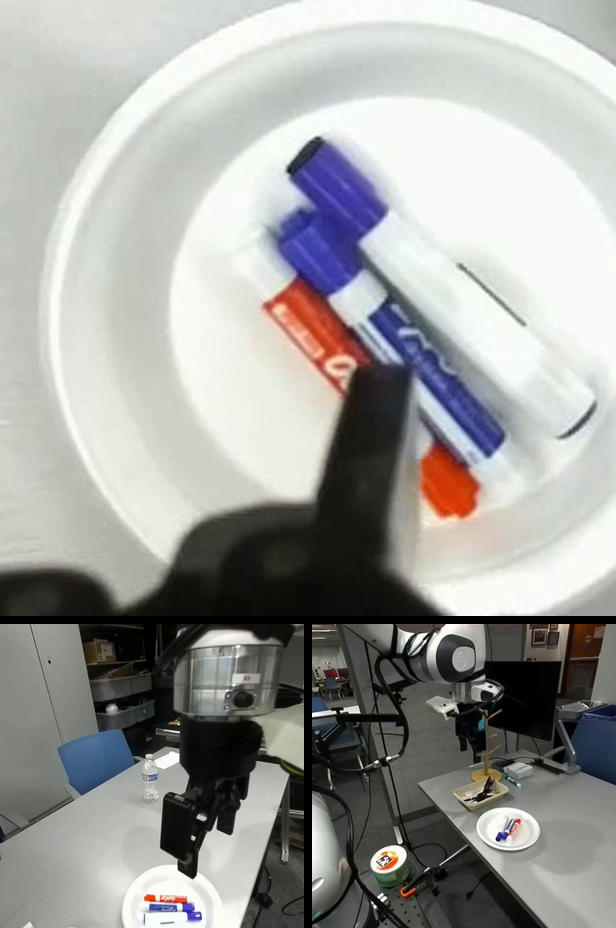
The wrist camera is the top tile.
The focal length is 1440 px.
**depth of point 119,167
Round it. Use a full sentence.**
Point 119,167 is at a depth of 45cm.

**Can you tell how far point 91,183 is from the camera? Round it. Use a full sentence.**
The distance from the camera to point 91,183 is 45cm.

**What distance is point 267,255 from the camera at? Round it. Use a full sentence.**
Point 267,255 has a depth from the camera of 46cm.

